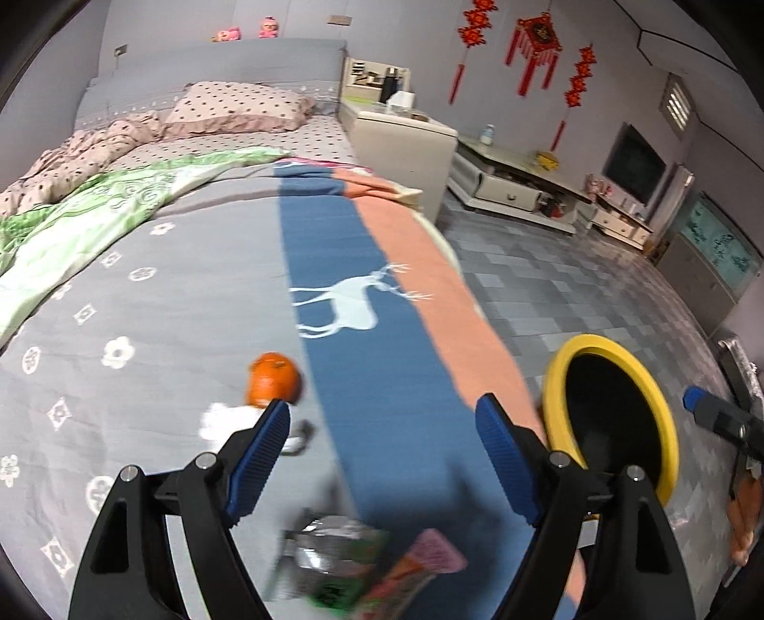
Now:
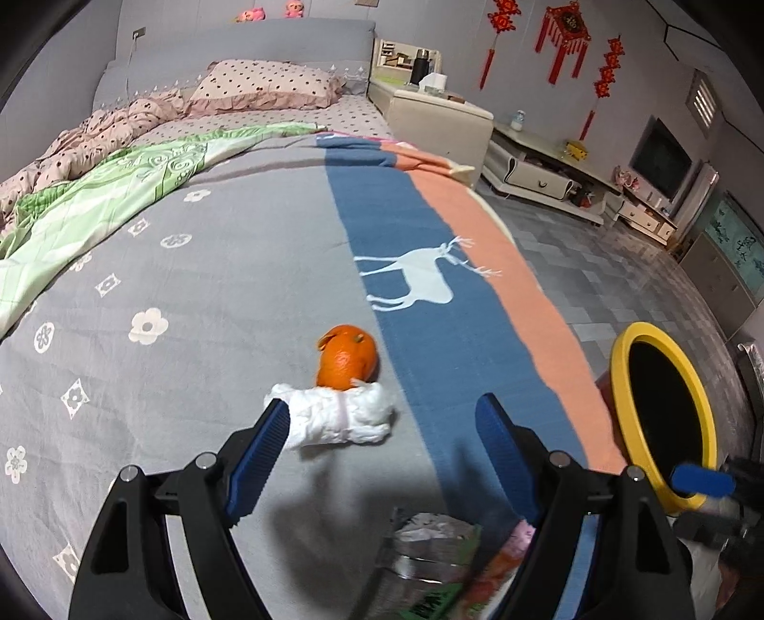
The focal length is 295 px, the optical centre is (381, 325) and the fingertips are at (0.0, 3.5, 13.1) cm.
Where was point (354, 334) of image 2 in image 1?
[274, 361]
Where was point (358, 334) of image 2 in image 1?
[279, 361]
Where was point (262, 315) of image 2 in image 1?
[210, 343]
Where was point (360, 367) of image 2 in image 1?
[279, 389]
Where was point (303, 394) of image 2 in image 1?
[233, 411]
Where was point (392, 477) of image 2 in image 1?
[307, 482]
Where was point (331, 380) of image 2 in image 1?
[256, 400]
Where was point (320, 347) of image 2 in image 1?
[251, 372]
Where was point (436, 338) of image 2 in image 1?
[355, 362]
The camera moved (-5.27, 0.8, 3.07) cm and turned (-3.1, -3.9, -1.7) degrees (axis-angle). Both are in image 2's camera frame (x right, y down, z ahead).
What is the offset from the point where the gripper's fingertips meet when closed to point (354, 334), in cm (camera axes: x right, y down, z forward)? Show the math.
In image 1: (274, 361)
Lens distortion: too large to triangulate
Depth by eye ≈ 21.0 cm
Right of the camera = (x − centre x) × depth ÷ focal length = (354 − 381) × 21.0 ÷ 295 = -1.9 cm
Down from the camera = (y − centre y) × depth ÷ focal length = (334 − 325) × 21.0 ÷ 295 = 0.6 cm
From the fingertips = (right, down, depth) − fingertips = (-1.9, 0.6, 21.0) − (0.0, 3.5, 13.1) = (-1.9, -2.9, 7.9) cm
Would the fingertips close on that exact spot? no
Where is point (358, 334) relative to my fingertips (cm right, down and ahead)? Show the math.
In image 1: (279, 361)
Lens distortion: too large to triangulate
Depth by eye ≈ 21.1 cm
Right of the camera = (x − centre x) × depth ÷ focal length = (358 − 381) × 21.1 ÷ 295 = -1.6 cm
Down from the camera = (y − centre y) × depth ÷ focal length = (334 − 325) × 21.1 ÷ 295 = 0.6 cm
From the fingertips = (right, down, depth) − fingertips = (-1.6, 0.6, 21.1) − (0.0, 3.5, 13.1) = (-1.6, -2.9, 8.0) cm
Would the fingertips close on that exact spot? no
